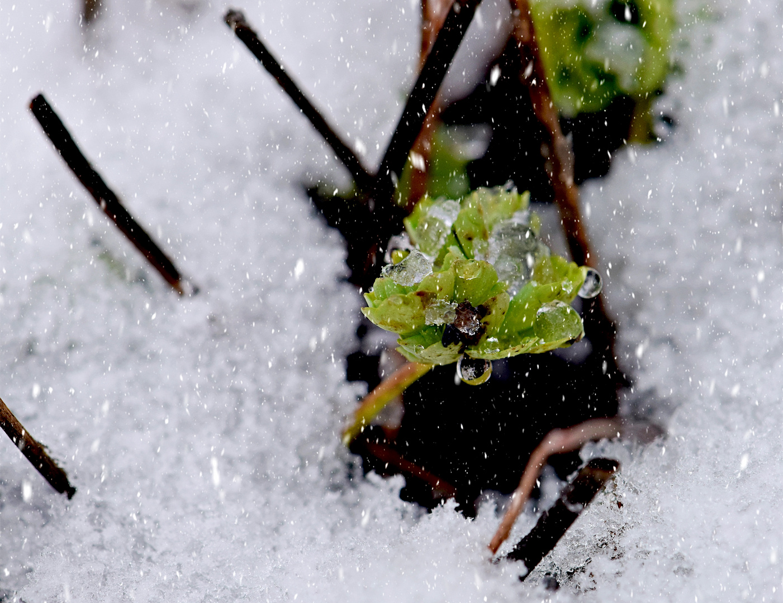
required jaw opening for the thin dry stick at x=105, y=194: 0.1 in
